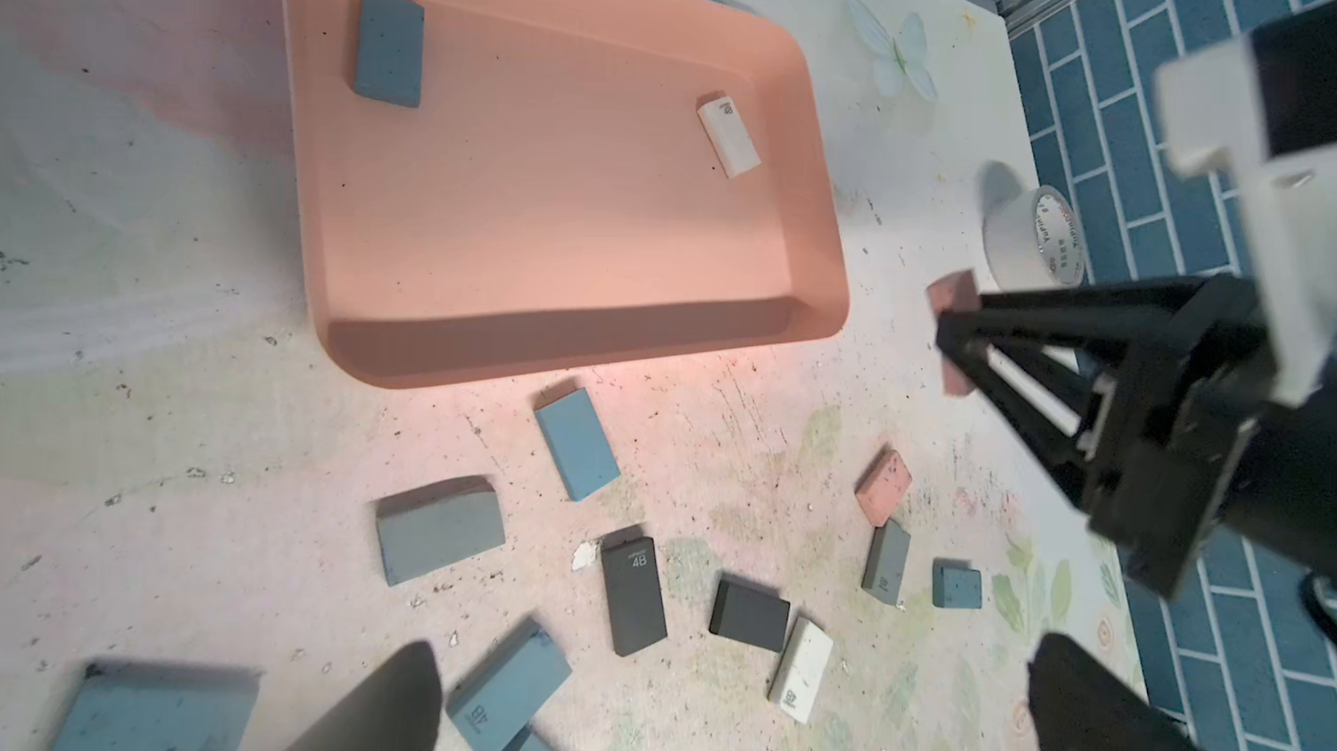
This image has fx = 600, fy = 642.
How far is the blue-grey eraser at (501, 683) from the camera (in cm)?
24.9
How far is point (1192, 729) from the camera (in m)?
0.606
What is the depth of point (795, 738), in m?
0.335
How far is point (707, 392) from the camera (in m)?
0.340
